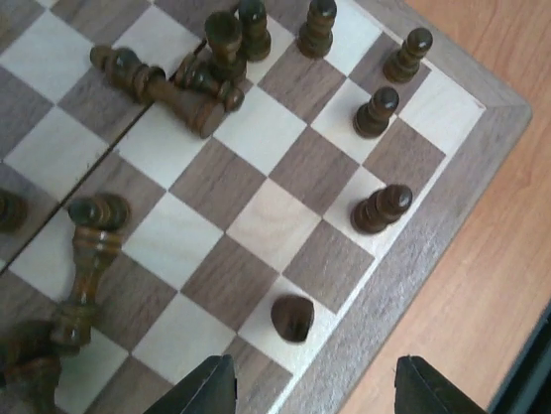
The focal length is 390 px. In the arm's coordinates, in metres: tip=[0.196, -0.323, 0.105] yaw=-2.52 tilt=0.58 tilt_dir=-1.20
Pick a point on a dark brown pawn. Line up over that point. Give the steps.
Dark brown pawn: pixel (291, 312)
Spot straight below the gripper: (289, 342)
Gap right in the image ≈ -0.001 m
Gap up in the image ≈ 0.014 m
Image right, in the arm's axes = (cos(yaw), sin(yaw)) = (cos(-2.52), sin(-2.52)) = (-0.813, -0.582)
Image up, in the arm's axes = (-sin(yaw), cos(yaw)) = (0.582, -0.813)
Move = gap right · image right + gap up · image up = -0.001 · (-0.813, -0.582) + 0.014 · (0.582, -0.813) = (0.009, -0.011) m
Target = tip + move = (0.196, -0.323) + (0.009, -0.011) = (0.205, -0.334) m
Length of the move = √(0.009² + (-0.011)²) = 0.014 m
Lined up already (within 0.02 m)? 0.014 < 0.02, so yes
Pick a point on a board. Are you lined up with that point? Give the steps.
Board: pixel (239, 223)
Spot straight below the gripper: (289, 342)
Gap right in the image ≈ -0.022 m
Gap up in the image ≈ 0.050 m
Image right, in the arm's axes = (cos(yaw), sin(yaw)) = (cos(-2.52), sin(-2.52)) = (-0.813, -0.582)
Image up, in the arm's axes = (-sin(yaw), cos(yaw)) = (0.582, -0.813)
Move = gap right · image right + gap up · image up = -0.022 · (-0.813, -0.582) + 0.050 · (0.582, -0.813) = (0.047, -0.028) m
Target = tip + move = (0.196, -0.323) + (0.047, -0.028) = (0.243, -0.351) m
Length of the move = √(0.047² + (-0.028)²) = 0.055 m
Lined up (within 0.02 m)? 0.055 ≥ 0.02, so no
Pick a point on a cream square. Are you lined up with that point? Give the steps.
Cream square: pixel (274, 225)
Spot straight below the gripper: (289, 342)
Gap right in the image ≈ -0.006 m
Gap up in the image ≈ 0.050 m
Image right, in the arm's axes = (cos(yaw), sin(yaw)) = (cos(-2.52), sin(-2.52)) = (-0.813, -0.582)
Image up, in the arm's axes = (-sin(yaw), cos(yaw)) = (0.582, -0.813)
Move = gap right · image right + gap up · image up = -0.006 · (-0.813, -0.582) + 0.050 · (0.582, -0.813) = (0.034, -0.037) m
Target = tip + move = (0.196, -0.323) + (0.034, -0.037) = (0.230, -0.360) m
Length of the move = √(0.034² + (-0.037)²) = 0.050 m
Lined up (within 0.02 m)? 0.050 ≥ 0.02, so no
